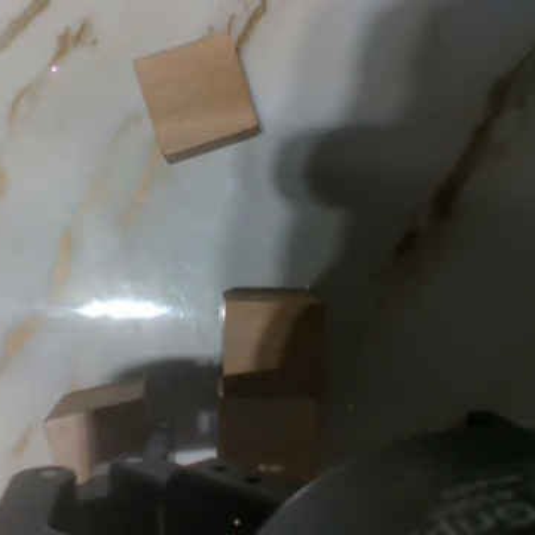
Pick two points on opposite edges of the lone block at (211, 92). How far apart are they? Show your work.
Physical size: about 3.0 cm
Endpoints: (148, 113), (246, 81)
Apparent size = sqrt((246 - 148)^2 + (113 - 81)^2) = 103 px
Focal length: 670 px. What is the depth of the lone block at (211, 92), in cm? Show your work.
Depth = focal length * physical size / apparent size = 670 * 3.0 / 103 = 19.5 cm
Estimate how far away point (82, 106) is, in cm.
22.6
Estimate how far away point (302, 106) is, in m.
0.227
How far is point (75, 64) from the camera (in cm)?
22.6
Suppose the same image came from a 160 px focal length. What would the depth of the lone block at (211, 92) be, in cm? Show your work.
Depth = focal length * physical size / apparent size = 160 * 3.0 / 103 = 4.7 cm
